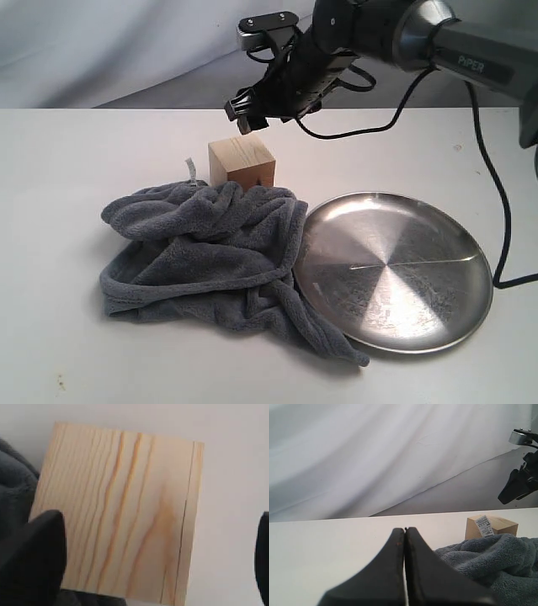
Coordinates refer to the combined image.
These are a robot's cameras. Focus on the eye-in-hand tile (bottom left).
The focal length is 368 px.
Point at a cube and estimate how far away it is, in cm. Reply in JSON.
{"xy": [120, 512], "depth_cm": 16.5}
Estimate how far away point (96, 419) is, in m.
0.276
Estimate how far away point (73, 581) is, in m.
0.158
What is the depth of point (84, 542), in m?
0.162
